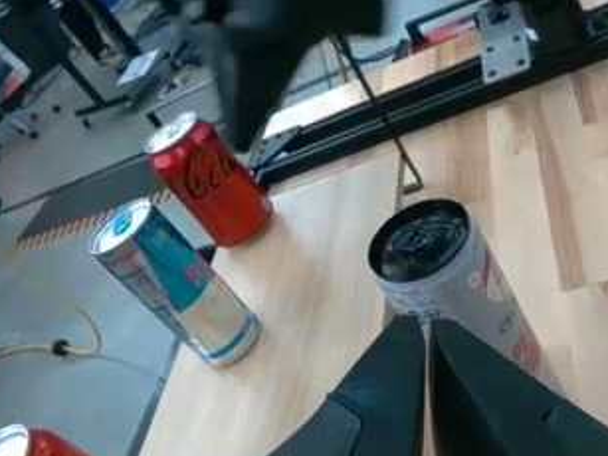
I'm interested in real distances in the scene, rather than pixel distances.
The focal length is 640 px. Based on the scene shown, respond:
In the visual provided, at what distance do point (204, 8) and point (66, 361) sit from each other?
250.2cm

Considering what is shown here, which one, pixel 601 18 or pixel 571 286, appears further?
pixel 601 18

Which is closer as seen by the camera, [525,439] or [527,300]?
[525,439]

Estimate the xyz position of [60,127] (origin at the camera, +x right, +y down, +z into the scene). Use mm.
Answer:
(-1827, -758, 5048)

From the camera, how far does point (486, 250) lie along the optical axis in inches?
12.07

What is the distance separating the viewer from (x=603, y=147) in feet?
1.685

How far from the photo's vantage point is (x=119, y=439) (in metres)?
2.066

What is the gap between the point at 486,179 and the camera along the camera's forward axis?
1.856ft

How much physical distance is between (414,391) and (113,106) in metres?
4.853

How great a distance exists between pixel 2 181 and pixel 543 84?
15.452ft

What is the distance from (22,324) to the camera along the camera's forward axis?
298.9cm

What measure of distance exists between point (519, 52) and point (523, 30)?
0.042 m

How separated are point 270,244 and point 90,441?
1.800m

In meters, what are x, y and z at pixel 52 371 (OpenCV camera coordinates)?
(-0.968, 0.558, 2.584)

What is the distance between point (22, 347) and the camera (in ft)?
9.298

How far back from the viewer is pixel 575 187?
498 millimetres

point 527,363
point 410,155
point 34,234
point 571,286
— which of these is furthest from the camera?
point 34,234

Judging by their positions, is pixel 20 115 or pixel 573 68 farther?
pixel 20 115

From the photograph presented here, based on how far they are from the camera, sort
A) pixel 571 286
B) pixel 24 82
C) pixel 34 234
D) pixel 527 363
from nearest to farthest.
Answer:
pixel 527 363 < pixel 571 286 < pixel 34 234 < pixel 24 82

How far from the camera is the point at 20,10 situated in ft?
13.079

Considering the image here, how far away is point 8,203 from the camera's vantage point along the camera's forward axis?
434.8 centimetres

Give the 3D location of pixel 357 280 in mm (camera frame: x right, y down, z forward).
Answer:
(43, 41, 496)

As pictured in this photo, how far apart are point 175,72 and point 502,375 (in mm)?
4670
